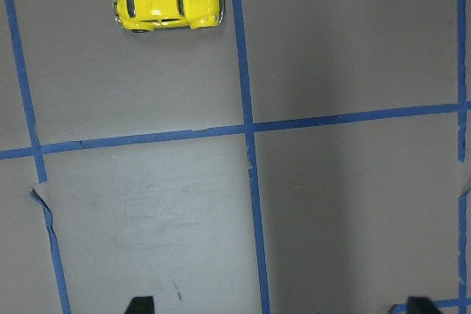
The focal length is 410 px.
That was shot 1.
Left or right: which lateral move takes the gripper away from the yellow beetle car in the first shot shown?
Right

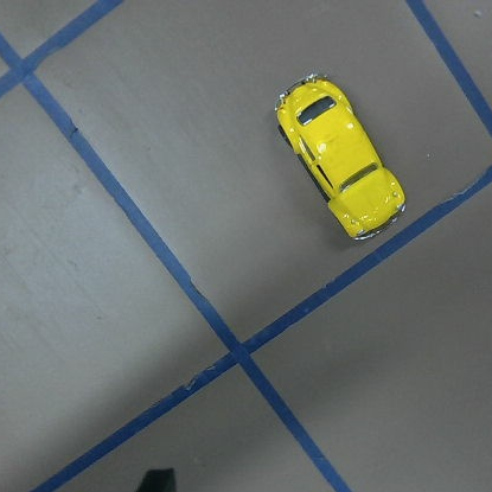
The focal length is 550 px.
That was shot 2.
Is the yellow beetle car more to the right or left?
Right

